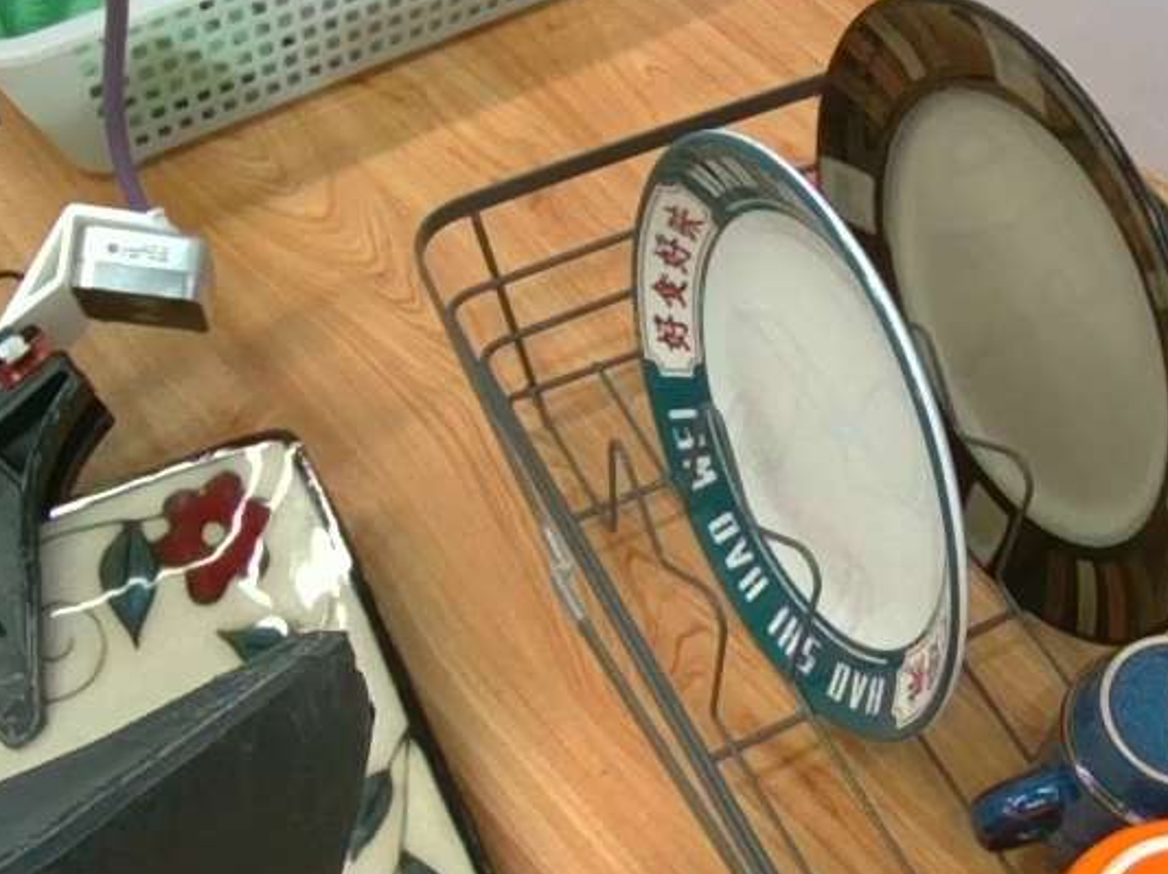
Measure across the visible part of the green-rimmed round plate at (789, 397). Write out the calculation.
Real size ~ 19.5 cm
Edge pixels: (682, 138), (918, 730)
Size in the image = sqrt((918 - 682)**2 + (730 - 138)**2) = 637 px
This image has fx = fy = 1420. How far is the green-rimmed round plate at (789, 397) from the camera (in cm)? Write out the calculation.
Distance = focal length * real size / size in the image = 1420 * 19.5 / 637 = 43.5 cm
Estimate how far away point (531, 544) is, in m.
0.553
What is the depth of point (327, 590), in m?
0.515
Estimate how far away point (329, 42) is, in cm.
64.3
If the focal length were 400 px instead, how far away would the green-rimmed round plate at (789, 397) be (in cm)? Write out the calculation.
Distance = focal length * real size / size in the image = 400 * 19.5 / 637 = 12.2 cm
